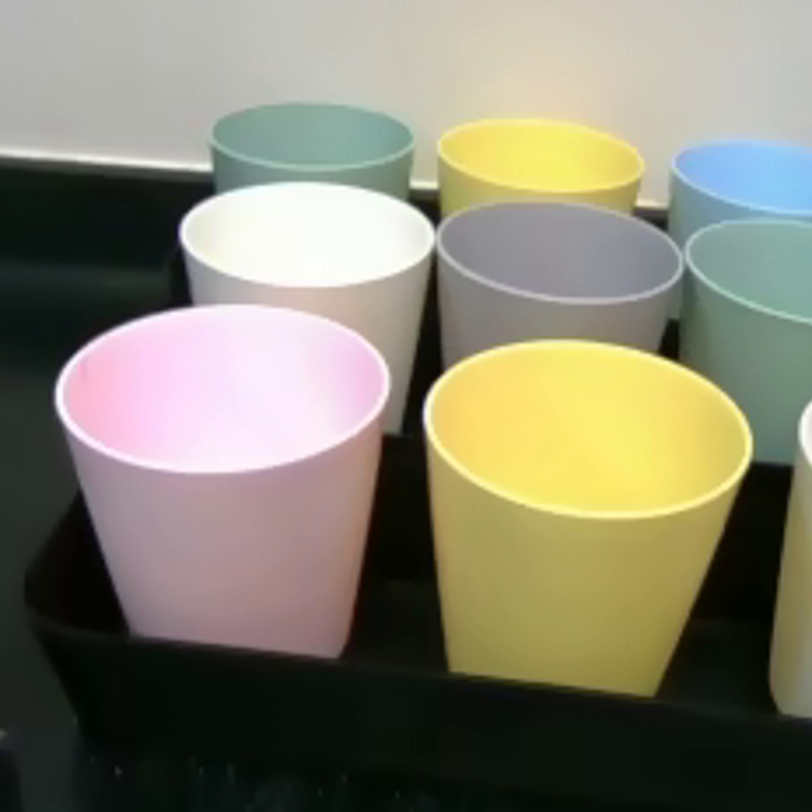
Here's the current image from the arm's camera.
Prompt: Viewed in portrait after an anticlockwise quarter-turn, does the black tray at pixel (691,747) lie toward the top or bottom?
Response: Top

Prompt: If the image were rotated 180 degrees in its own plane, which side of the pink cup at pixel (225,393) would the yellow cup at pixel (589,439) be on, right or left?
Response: Left

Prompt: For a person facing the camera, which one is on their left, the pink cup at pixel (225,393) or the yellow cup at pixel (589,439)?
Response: The yellow cup

